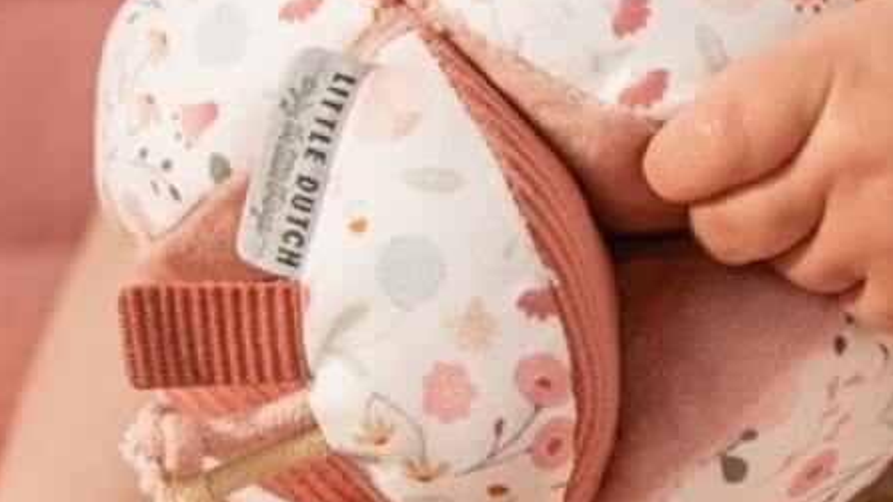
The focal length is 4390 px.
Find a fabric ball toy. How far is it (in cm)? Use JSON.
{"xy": [485, 179], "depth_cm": 63.6}
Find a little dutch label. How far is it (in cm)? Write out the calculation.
Position in the image: (297, 161)
Opposite edges: (263, 271), (331, 49)
Size in the image = √((331 − 263)² + (271 − 49)²) = 232 px
True size ≈ 3.4 cm
Depth = focal length × true size ÷ size in the image = 4390 × 3.4 ÷ 232 = 64.3 cm
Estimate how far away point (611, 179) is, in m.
0.650
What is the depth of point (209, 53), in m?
0.657
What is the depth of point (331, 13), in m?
0.651
